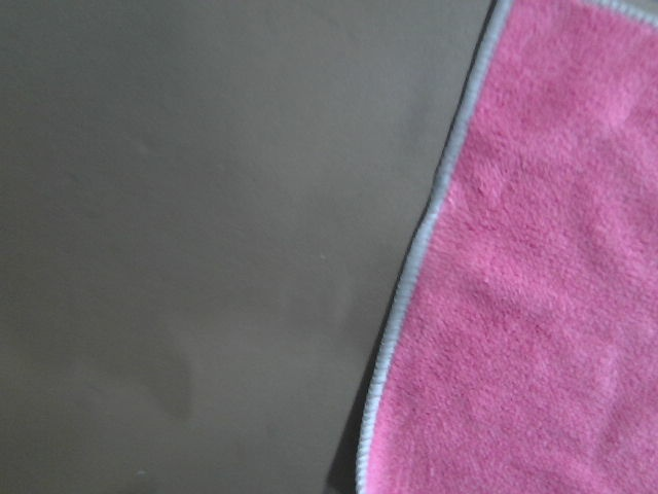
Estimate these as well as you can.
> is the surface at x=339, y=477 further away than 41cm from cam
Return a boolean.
False
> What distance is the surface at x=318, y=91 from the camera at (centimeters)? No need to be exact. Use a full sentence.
From the viewpoint of this photo, the surface at x=318, y=91 is 20cm away.
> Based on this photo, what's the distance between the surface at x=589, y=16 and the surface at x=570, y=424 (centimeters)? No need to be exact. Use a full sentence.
The surface at x=589, y=16 and the surface at x=570, y=424 sit about 18cm from each other.
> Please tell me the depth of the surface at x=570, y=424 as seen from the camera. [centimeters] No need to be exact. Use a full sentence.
The surface at x=570, y=424 sits 21cm from the camera.
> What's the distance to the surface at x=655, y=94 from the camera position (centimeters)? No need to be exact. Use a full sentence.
Seen from the camera, the surface at x=655, y=94 lies at a depth of 21cm.
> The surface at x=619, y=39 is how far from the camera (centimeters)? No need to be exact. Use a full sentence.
The camera sees the surface at x=619, y=39 at a depth of 21cm.
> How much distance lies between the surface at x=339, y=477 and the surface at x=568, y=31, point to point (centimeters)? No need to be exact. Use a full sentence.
The surface at x=339, y=477 and the surface at x=568, y=31 are 21cm apart.
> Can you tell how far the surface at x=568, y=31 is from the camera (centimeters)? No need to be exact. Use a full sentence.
The distance between the lens and the surface at x=568, y=31 is 20cm.
